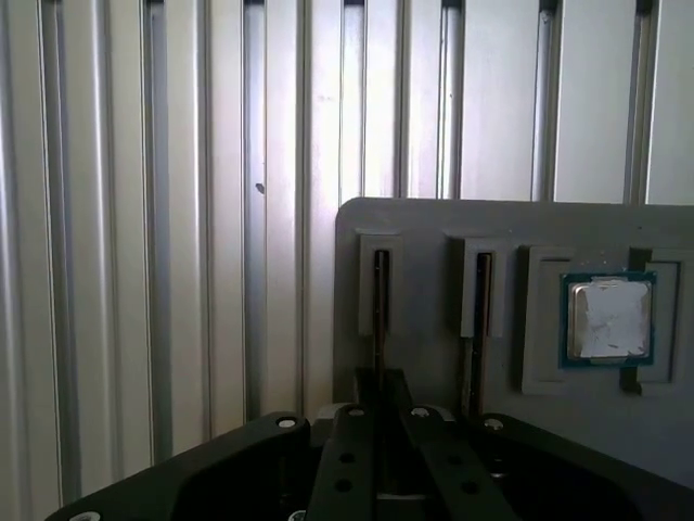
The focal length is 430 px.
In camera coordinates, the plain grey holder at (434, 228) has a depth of 167 mm.
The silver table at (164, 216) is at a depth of 174 mm.
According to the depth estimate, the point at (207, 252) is 176 mm from the camera.
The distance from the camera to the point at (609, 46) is 171 mm.
